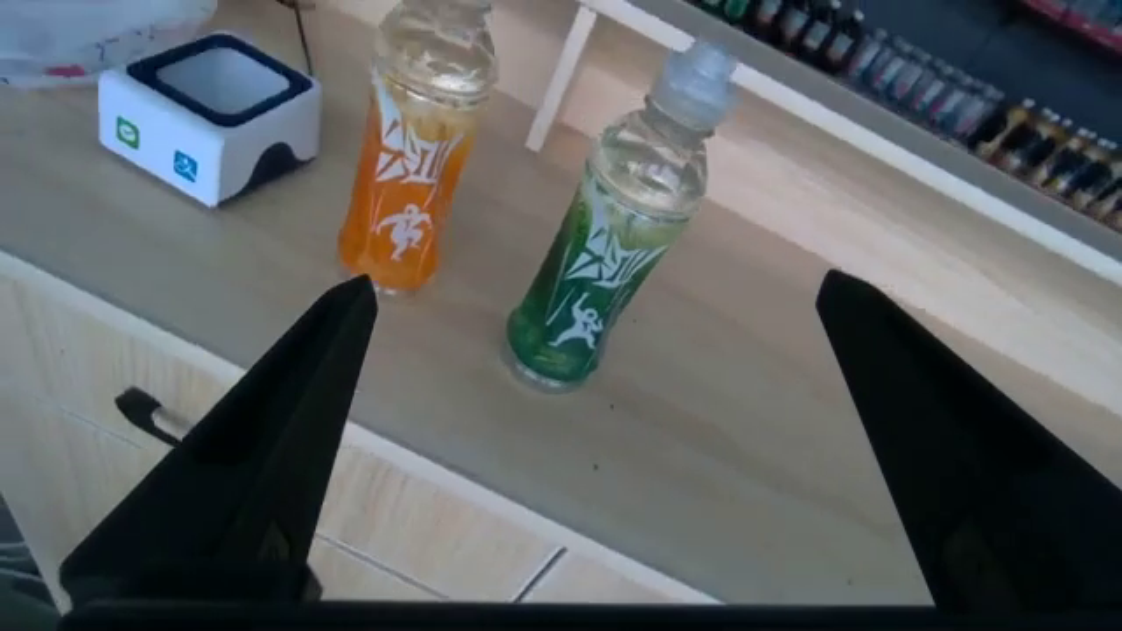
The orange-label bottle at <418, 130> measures 5.8 cm across.
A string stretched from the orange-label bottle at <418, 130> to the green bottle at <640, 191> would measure 12.5 cm.
